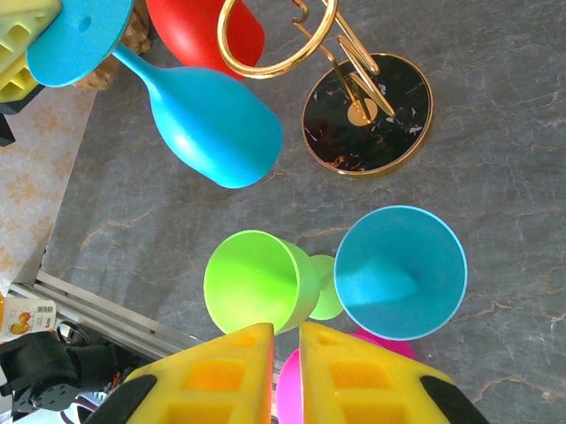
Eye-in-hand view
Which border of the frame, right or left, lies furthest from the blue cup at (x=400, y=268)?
left
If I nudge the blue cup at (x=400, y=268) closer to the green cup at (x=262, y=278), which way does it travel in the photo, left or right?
left
